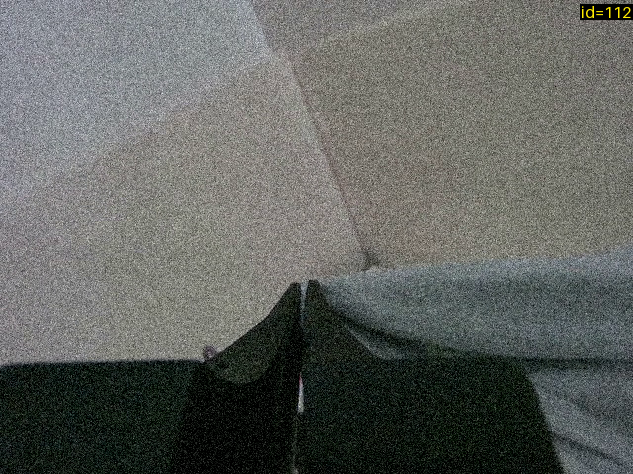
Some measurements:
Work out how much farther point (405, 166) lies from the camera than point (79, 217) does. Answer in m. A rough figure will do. 0.14 m
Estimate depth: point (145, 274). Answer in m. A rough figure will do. 0.69 m
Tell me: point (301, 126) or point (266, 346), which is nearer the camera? Point (266, 346)
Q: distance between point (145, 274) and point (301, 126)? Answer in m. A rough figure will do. 0.45 m
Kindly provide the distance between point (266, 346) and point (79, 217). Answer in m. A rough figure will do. 0.63 m
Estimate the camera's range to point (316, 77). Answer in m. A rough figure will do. 0.76 m
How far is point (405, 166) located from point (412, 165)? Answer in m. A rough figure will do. 0.02 m
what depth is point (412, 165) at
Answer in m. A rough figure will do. 0.73 m
